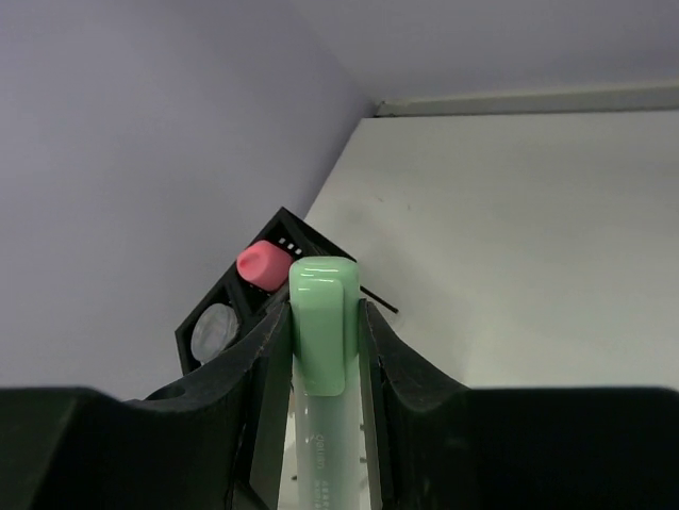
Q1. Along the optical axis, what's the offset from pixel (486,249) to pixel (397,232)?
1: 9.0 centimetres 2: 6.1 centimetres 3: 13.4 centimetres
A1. 1: 9.0 centimetres

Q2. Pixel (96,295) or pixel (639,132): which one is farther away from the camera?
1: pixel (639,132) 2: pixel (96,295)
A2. 2: pixel (96,295)

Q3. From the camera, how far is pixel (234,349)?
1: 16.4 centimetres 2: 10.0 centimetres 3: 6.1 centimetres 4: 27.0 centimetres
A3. 2: 10.0 centimetres

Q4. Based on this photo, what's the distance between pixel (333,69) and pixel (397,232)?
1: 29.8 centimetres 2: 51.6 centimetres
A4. 1: 29.8 centimetres

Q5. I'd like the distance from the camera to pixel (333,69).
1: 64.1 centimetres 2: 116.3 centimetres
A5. 1: 64.1 centimetres

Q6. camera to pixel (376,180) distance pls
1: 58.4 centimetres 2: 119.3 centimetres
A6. 1: 58.4 centimetres

